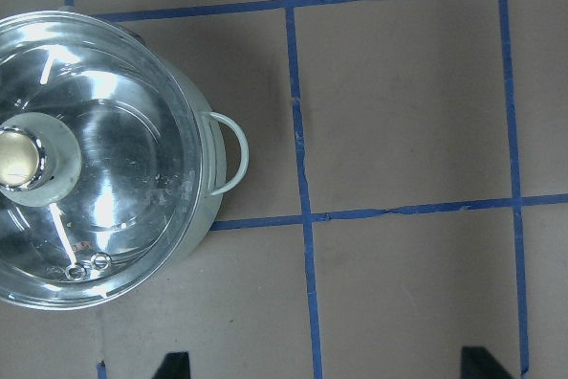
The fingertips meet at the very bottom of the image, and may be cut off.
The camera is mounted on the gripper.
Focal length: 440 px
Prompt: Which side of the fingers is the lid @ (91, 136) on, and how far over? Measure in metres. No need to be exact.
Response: Left: 0.21 m

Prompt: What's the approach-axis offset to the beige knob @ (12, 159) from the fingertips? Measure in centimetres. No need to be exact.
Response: 15 cm

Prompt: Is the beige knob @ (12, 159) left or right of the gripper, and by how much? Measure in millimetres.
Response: Left: 201 mm

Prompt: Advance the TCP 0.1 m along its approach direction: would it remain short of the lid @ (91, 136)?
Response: Yes

